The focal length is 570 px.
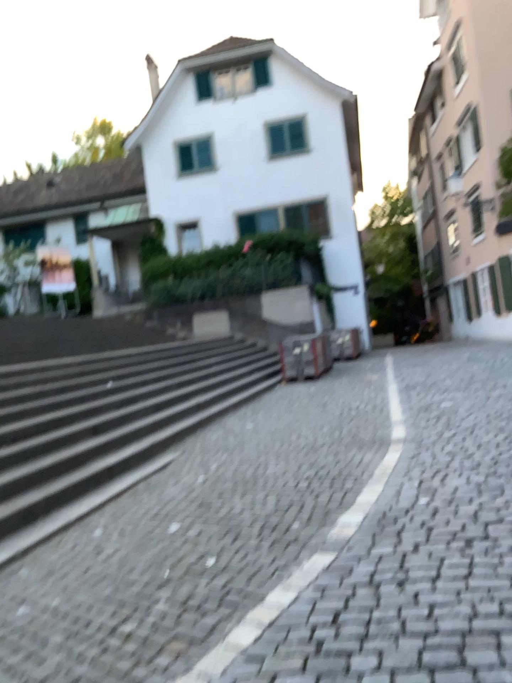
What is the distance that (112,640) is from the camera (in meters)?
2.69

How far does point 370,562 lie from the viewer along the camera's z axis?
124 inches

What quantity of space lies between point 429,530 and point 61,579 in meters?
2.23

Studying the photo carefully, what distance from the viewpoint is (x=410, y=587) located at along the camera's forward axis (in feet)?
9.20

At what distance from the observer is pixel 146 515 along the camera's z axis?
4.42 meters

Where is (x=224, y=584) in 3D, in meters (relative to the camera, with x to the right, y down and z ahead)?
(-0.17, 1.37, 3.15)

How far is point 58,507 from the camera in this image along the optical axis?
454 cm

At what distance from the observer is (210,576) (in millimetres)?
3275

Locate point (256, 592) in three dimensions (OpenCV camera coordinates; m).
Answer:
(0.01, 1.35, 3.00)

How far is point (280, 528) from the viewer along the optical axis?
3.90 meters

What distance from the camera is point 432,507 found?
3.78 metres

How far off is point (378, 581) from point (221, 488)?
223 centimetres

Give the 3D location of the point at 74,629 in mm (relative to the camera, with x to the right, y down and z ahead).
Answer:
(-885, 1452, 2820)

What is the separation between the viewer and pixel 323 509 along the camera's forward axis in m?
4.14
